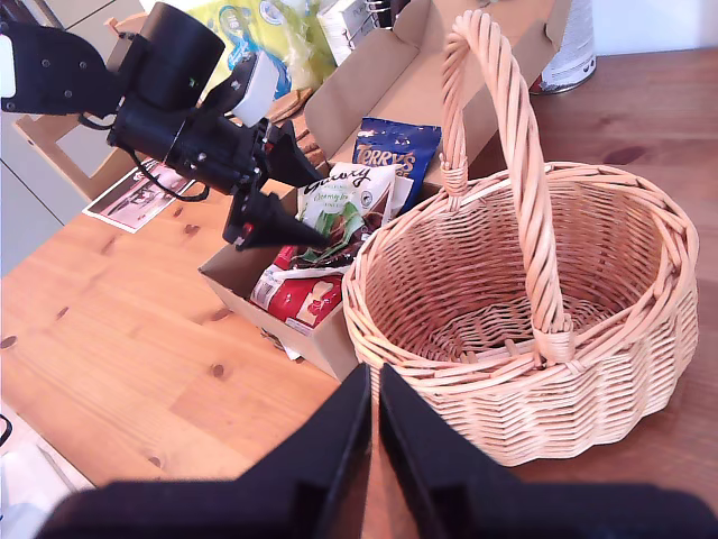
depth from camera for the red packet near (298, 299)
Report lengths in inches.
19 in
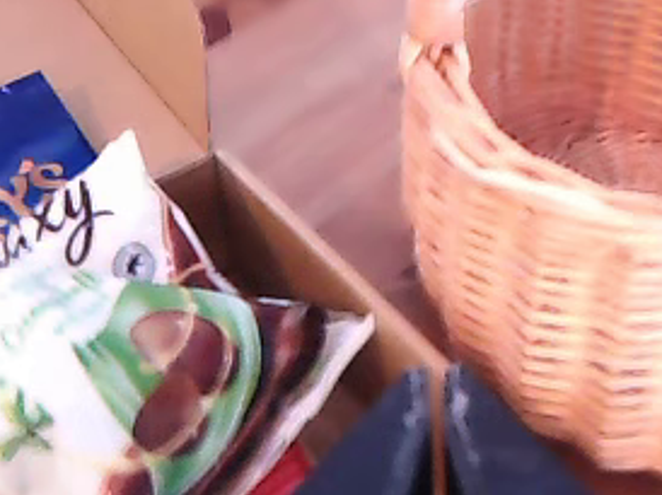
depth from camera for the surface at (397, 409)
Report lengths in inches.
5 in
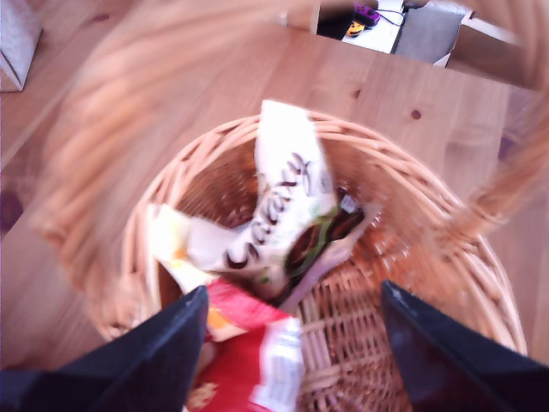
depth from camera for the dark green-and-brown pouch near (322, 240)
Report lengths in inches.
9 in
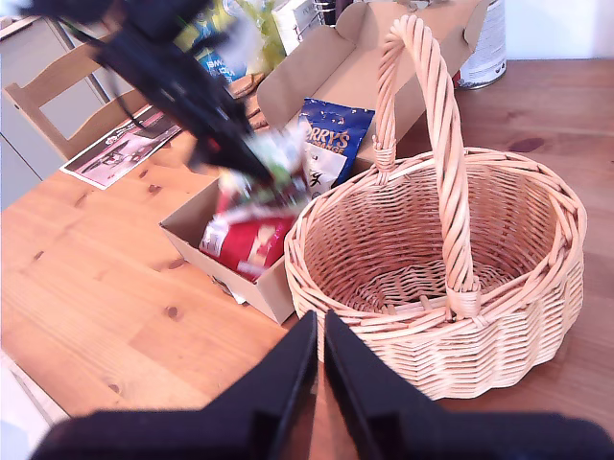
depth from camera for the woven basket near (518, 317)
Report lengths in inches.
10 in
